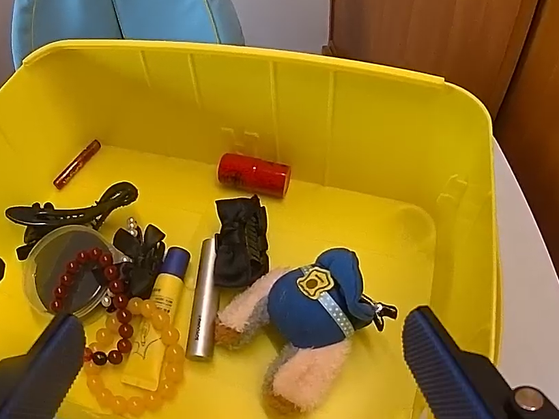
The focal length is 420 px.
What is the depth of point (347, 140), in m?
0.29
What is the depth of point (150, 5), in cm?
66.7
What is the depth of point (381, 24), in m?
0.67
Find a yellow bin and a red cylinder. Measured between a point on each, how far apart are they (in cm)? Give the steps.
Yellow bin: pixel (388, 154), depth ≈ 28.4 cm
Red cylinder: pixel (244, 172), depth ≈ 31.7 cm
Difference across the image ≈ 10.3 cm
Depth difference = 31.7 − 28.4 = 3.3 cm
Distance = √(difference across the image² + depth difference²) = √(10.3² + 3.3²) = 10.8 cm
